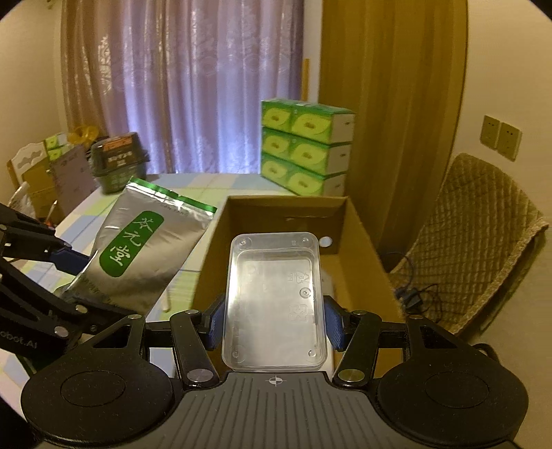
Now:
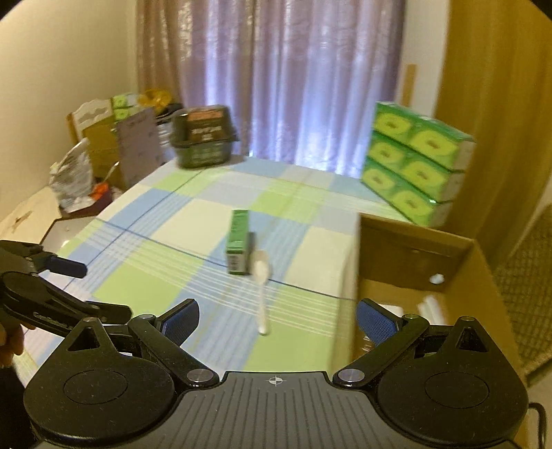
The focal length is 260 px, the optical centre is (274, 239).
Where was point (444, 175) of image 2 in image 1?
[324, 150]
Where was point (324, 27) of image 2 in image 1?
[229, 40]
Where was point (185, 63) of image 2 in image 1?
[107, 96]
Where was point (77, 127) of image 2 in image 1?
[17, 172]
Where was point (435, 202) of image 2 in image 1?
[322, 177]
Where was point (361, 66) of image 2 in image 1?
[267, 71]
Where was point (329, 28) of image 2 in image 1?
[234, 40]
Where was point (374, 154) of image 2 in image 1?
[267, 147]
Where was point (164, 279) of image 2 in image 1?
hidden
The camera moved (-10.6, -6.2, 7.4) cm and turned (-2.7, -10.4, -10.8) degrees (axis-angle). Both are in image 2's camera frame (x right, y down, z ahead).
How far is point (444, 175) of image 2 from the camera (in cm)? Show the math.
In image 1: (324, 150)
Lens distortion: too large to triangulate
Depth ≈ 45.4 cm
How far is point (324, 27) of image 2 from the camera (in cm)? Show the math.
In image 1: (229, 40)
Lens distortion: too large to triangulate
Depth ≈ 106.5 cm
